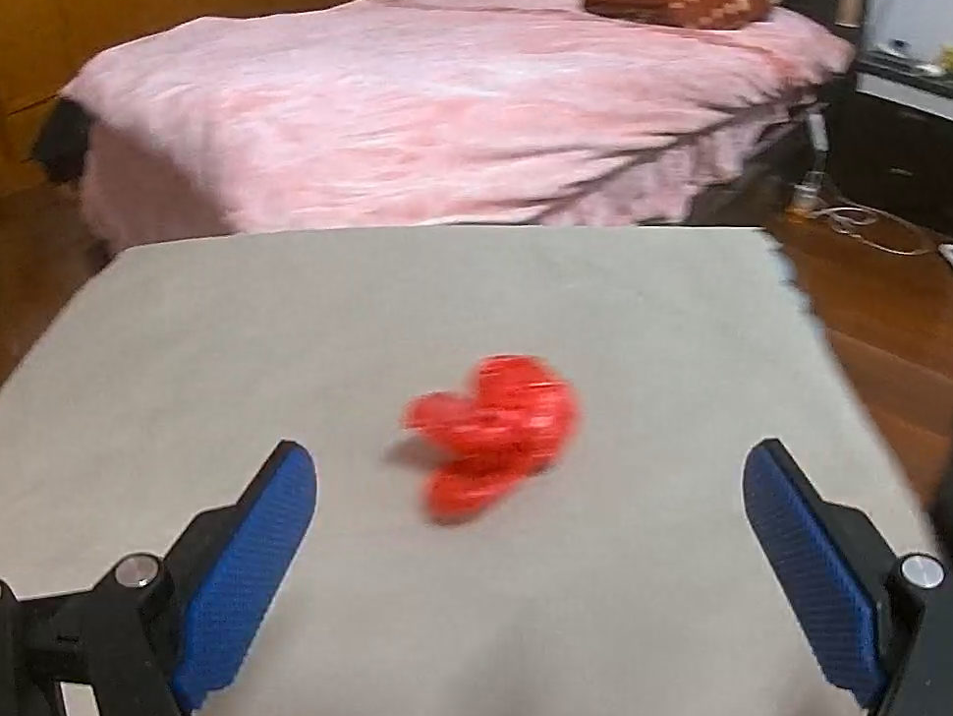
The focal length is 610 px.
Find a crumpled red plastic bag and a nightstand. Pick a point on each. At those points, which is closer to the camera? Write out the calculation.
Crumpled red plastic bag: pixel (495, 435), depth ~ 25.6 cm
Nightstand: pixel (916, 140), depth ~ 155.3 cm
Depths: 25.6 < 155.3
Closer to the camera: crumpled red plastic bag
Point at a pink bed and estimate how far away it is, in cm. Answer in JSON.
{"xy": [449, 110], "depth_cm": 73.9}
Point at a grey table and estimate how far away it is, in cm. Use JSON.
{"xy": [379, 664], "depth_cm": 19.2}
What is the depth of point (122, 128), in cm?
84.4
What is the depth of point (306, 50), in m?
1.12
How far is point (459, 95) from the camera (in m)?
0.77
